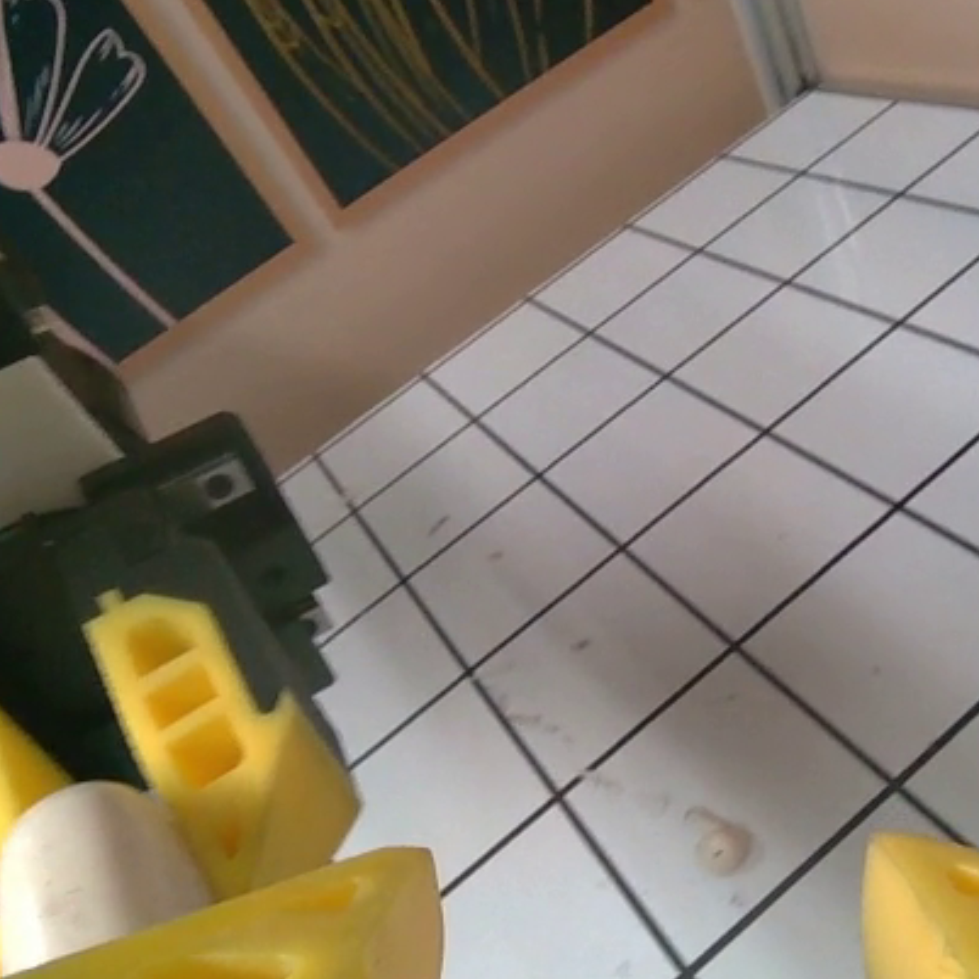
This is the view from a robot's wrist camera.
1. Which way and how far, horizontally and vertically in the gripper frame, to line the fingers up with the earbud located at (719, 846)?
Right: 32 mm and down: 187 mm.
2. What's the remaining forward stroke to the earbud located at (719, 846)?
198 mm.
